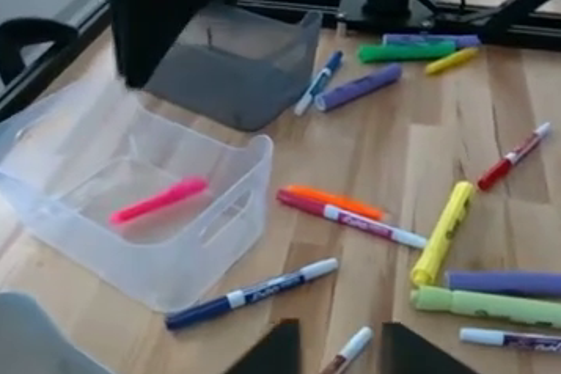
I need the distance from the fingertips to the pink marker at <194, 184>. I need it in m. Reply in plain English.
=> Looks like 0.373 meters.
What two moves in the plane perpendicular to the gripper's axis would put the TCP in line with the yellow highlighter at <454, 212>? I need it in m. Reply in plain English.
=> Shift 0.114 meters right and 0.053 meters down.
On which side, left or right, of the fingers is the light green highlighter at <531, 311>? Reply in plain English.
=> Should be right.
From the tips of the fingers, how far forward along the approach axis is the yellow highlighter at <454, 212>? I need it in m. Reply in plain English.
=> Approximately 0.315 meters.
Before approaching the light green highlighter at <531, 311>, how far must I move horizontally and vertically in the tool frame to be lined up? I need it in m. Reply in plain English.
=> It's 0.150 meters right and 0.102 meters down.
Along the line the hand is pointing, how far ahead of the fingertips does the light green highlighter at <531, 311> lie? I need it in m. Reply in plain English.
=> Still 0.228 meters.
